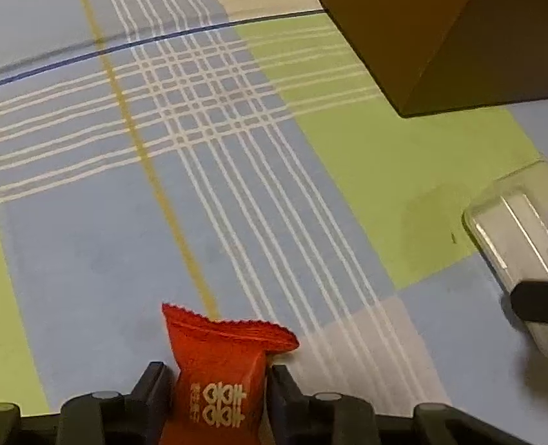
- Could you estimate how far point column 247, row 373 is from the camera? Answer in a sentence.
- In this image, the depth of point column 247, row 373 is roughly 5 inches.
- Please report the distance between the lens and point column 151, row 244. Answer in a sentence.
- The range from the camera to point column 151, row 244 is 7 inches.
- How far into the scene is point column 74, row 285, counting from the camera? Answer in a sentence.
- The camera's distance to point column 74, row 285 comes out to 7 inches.
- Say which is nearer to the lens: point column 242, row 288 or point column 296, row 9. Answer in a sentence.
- Between point column 242, row 288 and point column 296, row 9, the one closer to the camera is point column 242, row 288.
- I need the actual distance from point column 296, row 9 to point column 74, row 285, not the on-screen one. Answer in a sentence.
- A straight line from point column 296, row 9 to point column 74, row 285 would be 8 inches long.
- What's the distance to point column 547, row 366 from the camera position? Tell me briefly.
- The camera depth at point column 547, row 366 is 8 inches.
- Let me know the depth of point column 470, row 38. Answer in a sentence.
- The range from the camera to point column 470, row 38 is 8 inches.
